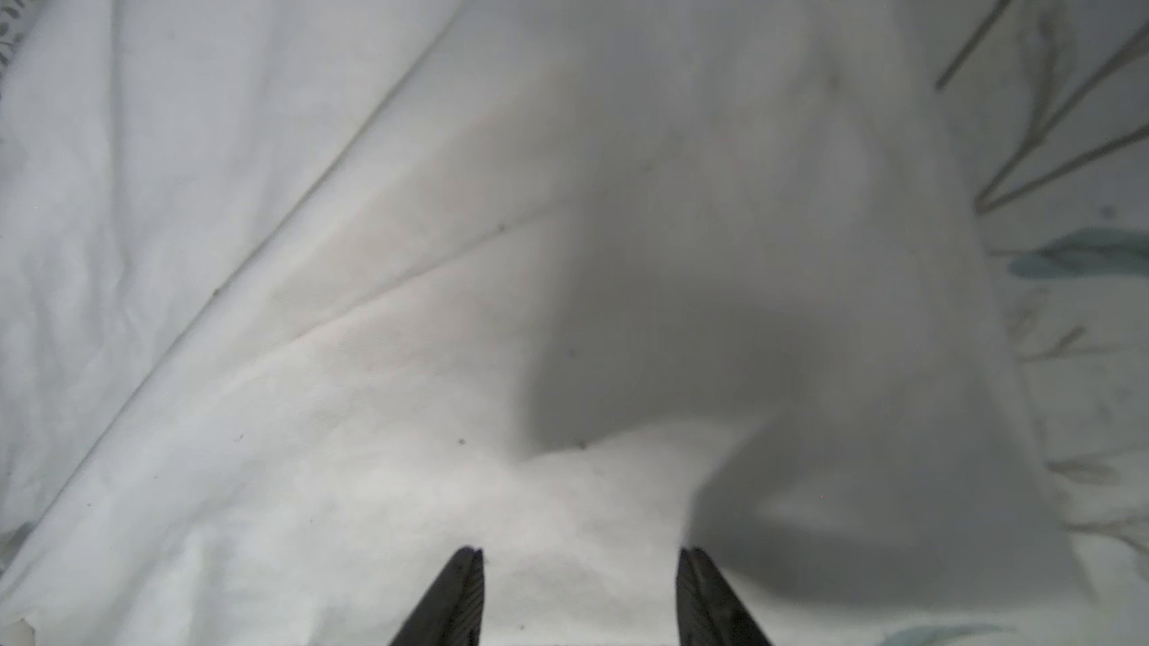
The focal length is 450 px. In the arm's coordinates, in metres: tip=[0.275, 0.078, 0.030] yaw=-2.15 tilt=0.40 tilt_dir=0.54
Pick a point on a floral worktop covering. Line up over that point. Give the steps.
Floral worktop covering: pixel (1081, 27)
Going straight down, the gripper lands at: (609, 499)
Offset right in the image: about 0.069 m
Offset up in the image: about 0.094 m
Image right, in the arm's axes = (cos(yaw), sin(yaw)) = (cos(-2.15), sin(-2.15)) = (-0.547, -0.837)
Image up, in the arm's axes = (-sin(yaw), cos(yaw)) = (0.837, -0.547)
Move = offset right * image right + offset up * image up = 0.069 * (-0.547, -0.837) + 0.094 * (0.837, -0.547) = (0.041, -0.109) m
Goal = tip + move = (0.275, 0.078) + (0.041, -0.109) = (0.316, -0.031) m
Length of the move = sqrt(0.041^2 + (-0.109)^2) = 0.116 m
Lined up to begin with (within 0.02 m)? 0.116 >= 0.02, so no
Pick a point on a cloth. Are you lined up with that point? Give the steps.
Cloth: pixel (458, 232)
Going straight down, the gripper lands at: (609, 499)
Offset right in the image: about -0.036 m
Offset up in the image: about 0.062 m
Image right, in the arm's axes = (cos(yaw), sin(yaw)) = (cos(-2.15), sin(-2.15)) = (-0.547, -0.837)
Image up, in the arm's axes = (-sin(yaw), cos(yaw)) = (0.837, -0.547)
Move = offset right * image right + offset up * image up = -0.036 * (-0.547, -0.837) + 0.062 * (0.837, -0.547) = (0.072, -0.004) m
Goal = tip + move = (0.275, 0.078) + (0.072, -0.004) = (0.347, 0.074) m
Length of the move = sqrt(0.072^2 + (-0.004)^2) = 0.072 m
Lined up (within 0.02 m)? 0.072 >= 0.02, so no
